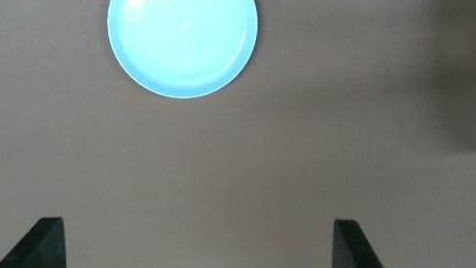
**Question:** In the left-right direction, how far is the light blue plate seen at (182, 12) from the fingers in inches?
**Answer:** left by 2 in

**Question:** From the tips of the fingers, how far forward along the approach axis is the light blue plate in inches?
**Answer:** ~16 in

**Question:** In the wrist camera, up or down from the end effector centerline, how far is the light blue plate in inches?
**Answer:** up by 4 in

